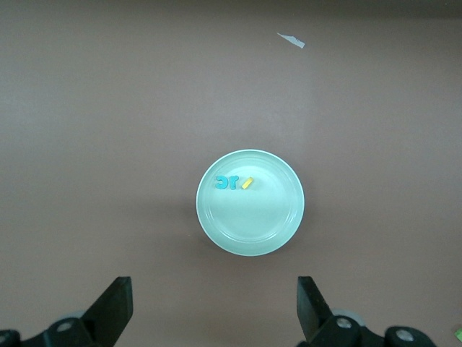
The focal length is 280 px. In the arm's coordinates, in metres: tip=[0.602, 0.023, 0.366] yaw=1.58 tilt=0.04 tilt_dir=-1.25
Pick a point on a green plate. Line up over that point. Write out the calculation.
Green plate: pixel (250, 220)
Spot straight below the gripper: (236, 189)
Error right in the picture ≈ 0.026 m
Error up in the picture ≈ -0.060 m
Picture right, in the arm's axes = (cos(yaw), sin(yaw)) = (cos(1.58), sin(1.58)) = (-0.009, 1.000)
Picture up, in the arm's axes = (-sin(yaw), cos(yaw)) = (-1.000, -0.009)
Move = error right * picture right + error up * picture up = 0.026 * (-0.009, 1.000) + (-0.060) * (-1.000, -0.009) = (0.060, 0.027) m
Target = tip + move = (0.602, 0.023) + (0.060, 0.027) = (0.662, 0.050) m
Distance to move = sqrt(0.060^2 + 0.027^2) = 0.066 m
Lined up to begin with (within 0.02 m)? 0.066 >= 0.02, so no
